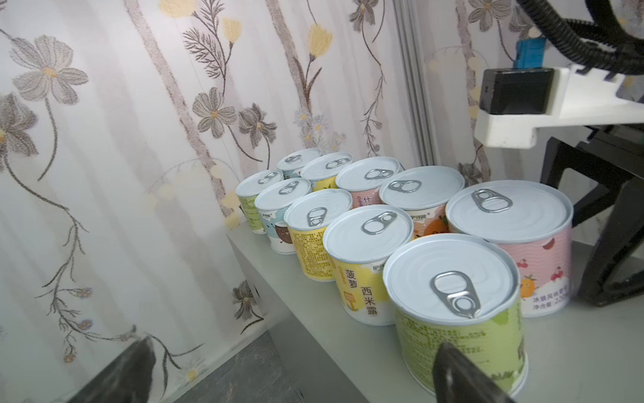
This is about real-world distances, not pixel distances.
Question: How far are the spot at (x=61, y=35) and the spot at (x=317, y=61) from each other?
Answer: 54.0 cm

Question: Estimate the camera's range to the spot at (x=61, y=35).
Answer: 46.2 cm

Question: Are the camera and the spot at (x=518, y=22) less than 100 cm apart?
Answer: Yes

